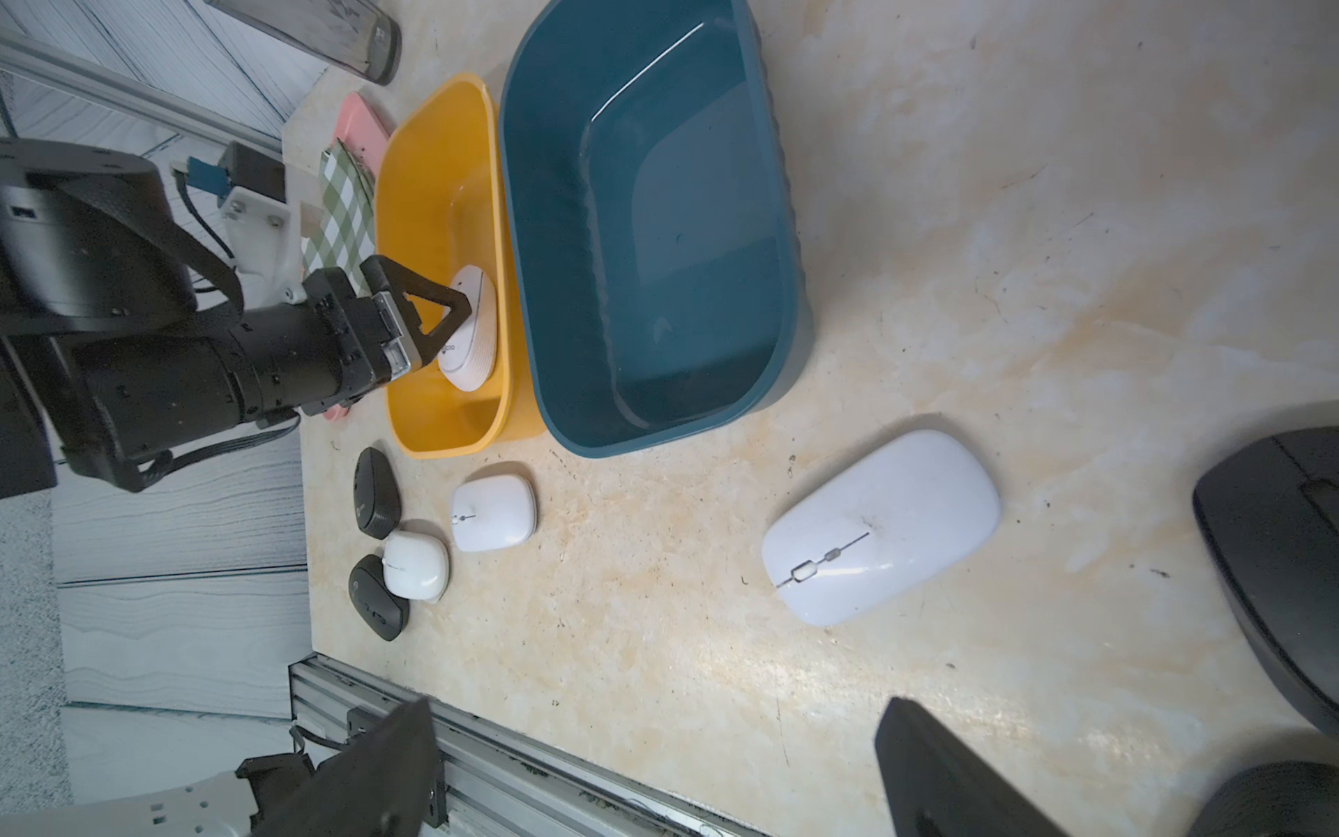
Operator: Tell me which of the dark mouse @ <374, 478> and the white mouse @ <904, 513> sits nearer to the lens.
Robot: The white mouse.
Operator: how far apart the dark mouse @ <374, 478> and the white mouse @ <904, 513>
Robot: ~0.492 metres.
